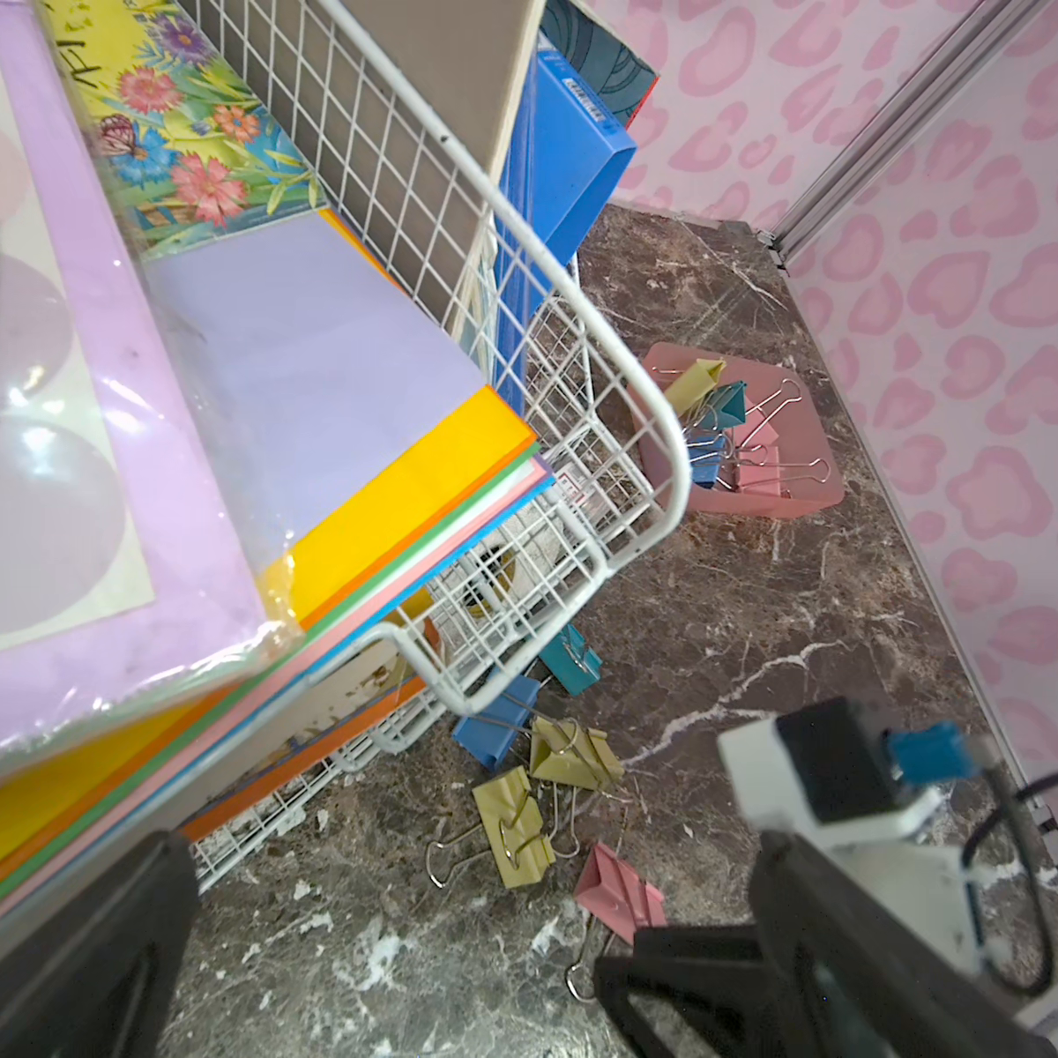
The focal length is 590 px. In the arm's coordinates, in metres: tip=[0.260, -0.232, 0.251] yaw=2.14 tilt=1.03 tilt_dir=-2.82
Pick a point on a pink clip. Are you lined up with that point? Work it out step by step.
Pink clip: pixel (612, 894)
Going straight down, the gripper lands at: (289, 877)
Offset right in the image ≈ 0.174 m
Offset up in the image ≈ -0.008 m
Image right, in the arm's axes = (cos(yaw), sin(yaw)) = (cos(2.14), sin(2.14)) = (-0.539, 0.842)
Image up, in the arm's axes = (-sin(yaw), cos(yaw)) = (-0.842, -0.539)
Move = offset right × image right + offset up × image up = 0.174 × (-0.539, 0.842) + (-0.008) × (-0.842, -0.539) = (-0.087, 0.151) m
Target = tip + move = (0.260, -0.232) + (-0.087, 0.151) = (0.173, -0.081) m
Distance to move = √((-0.087)² + 0.151²) = 0.174 m
Lined up (within 0.02 m)? 0.174 ≥ 0.02, so no
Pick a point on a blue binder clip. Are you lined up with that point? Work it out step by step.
Blue binder clip: pixel (483, 733)
Going straight down, the gripper lands at: (289, 877)
Offset right in the image ≈ 0.095 m
Offset up in the image ≈ 0.067 m
Image right, in the arm's axes = (cos(yaw), sin(yaw)) = (cos(2.14), sin(2.14)) = (-0.539, 0.842)
Image up, in the arm's axes = (-sin(yaw), cos(yaw)) = (-0.842, -0.539)
Move = offset right × image right + offset up × image up = 0.095 × (-0.539, 0.842) + 0.067 × (-0.842, -0.539) = (-0.108, 0.044) m
Target = tip + move = (0.260, -0.232) + (-0.108, 0.044) = (0.152, -0.188) m
Distance to move = √((-0.108)² + 0.044²) = 0.117 m
Lined up (within 0.02 m)? 0.117 ≥ 0.02, so no
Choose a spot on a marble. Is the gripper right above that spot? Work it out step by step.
Marble: pixel (759, 619)
Going straight down, the gripper lands at: (289, 877)
Offset right in the image ≈ 0.337 m
Offset up in the image ≈ 0.168 m
Image right, in the arm's axes = (cos(yaw), sin(yaw)) = (cos(2.14), sin(2.14)) = (-0.539, 0.842)
Image up, in the arm's axes = (-sin(yaw), cos(yaw)) = (-0.842, -0.539)
Move = offset right × image right + offset up × image up = 0.337 × (-0.539, 0.842) + 0.168 × (-0.842, -0.539) = (-0.323, 0.193) m
Target = tip + move = (0.260, -0.232) + (-0.323, 0.193) = (-0.063, -0.039) m
Distance to move = √((-0.323)² + 0.193²) = 0.376 m
Lined up (within 0.02 m)? 0.376 ≥ 0.02, so no
